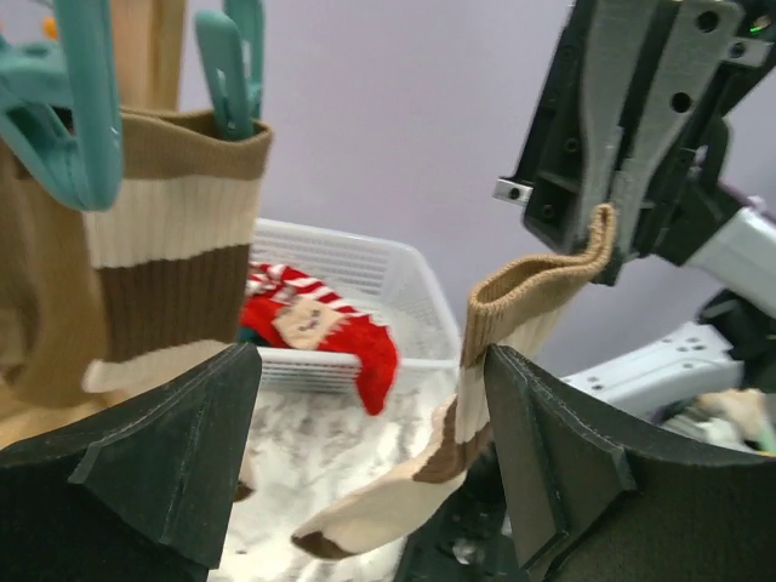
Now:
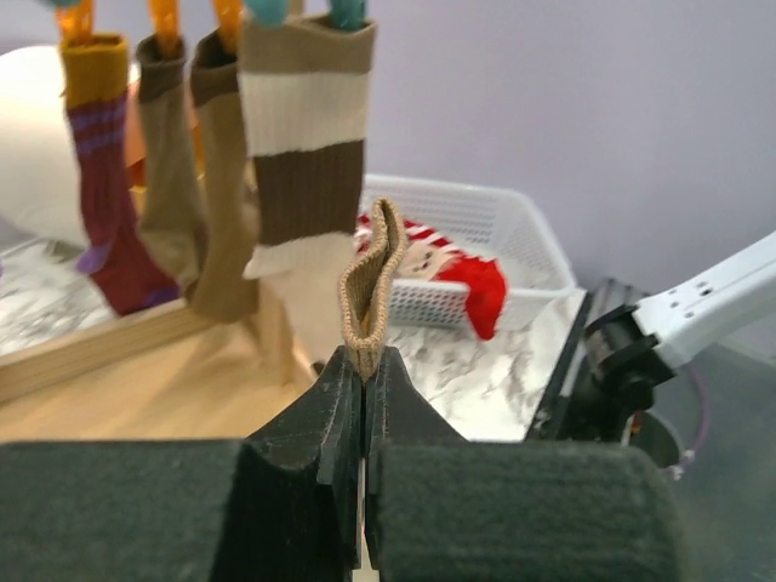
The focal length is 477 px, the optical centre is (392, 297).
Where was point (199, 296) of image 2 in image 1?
[25, 382]
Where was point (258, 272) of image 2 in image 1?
[101, 388]
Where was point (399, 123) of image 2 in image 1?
[290, 161]
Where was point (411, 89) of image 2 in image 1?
[305, 128]
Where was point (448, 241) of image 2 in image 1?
[337, 296]
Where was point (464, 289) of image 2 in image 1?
[354, 359]
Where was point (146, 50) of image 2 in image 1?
out of view
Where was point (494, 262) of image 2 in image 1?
[385, 328]
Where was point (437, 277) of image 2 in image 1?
[324, 341]
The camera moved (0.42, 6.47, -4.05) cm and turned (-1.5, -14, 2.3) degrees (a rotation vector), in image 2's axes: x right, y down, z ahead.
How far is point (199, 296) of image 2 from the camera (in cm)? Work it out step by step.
Match in image 1: (25, 382)
Lens distortion: small
Without the rotation = (25, 382) rotated by (1.5, 14, -2.3) degrees = (188, 369)
Shift in y = 369 − 296 = 73 px
Pixels from centre = 369 − 297 = 72 px
Depth = (focal length × move down − pixels from centre × move ahead) / shift = (477 × 6.47 − 72 × (-4.05)) / 73 = (3086.19 − (-291.6)) / 73 = 3377.79 / 73 = 46.3 cm
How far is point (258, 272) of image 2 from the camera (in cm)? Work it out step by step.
Match in image 1: (101, 388)
Lens distortion: small
Without the rotation = (101, 388) rotated by (1.5, 14, -2.3) degrees = (247, 374)
Shift in y = 374 − 272 = 102 px
Pixels from centre = 374 − 297 = 77 px
Depth = (focal length × move down − pixels from centre × move ahead) / shift = (477 × 6.47 − 77 × (-4.05)) / 102 = (3086.19 − (-311.85)) / 102 = 3398.04 / 102 = 33.3 cm
